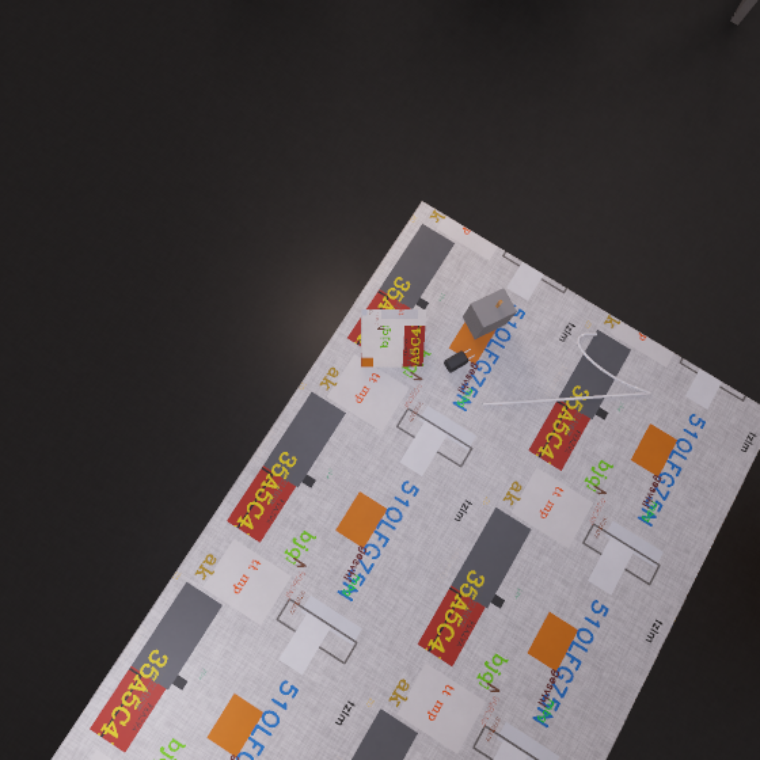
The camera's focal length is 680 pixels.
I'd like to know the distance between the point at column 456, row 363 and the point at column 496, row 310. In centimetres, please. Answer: 11.1cm
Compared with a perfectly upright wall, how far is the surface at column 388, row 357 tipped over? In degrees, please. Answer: 47 deg
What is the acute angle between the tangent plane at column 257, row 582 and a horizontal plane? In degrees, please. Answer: 0 deg
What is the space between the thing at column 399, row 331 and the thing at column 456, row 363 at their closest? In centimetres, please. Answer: 3.6cm
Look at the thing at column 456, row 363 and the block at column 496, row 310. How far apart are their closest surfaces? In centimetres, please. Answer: 2.2cm
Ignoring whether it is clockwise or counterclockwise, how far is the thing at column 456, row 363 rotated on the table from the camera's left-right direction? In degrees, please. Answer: 31 deg
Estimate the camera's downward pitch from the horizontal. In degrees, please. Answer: 78 deg
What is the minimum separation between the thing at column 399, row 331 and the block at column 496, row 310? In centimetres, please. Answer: 7.3cm
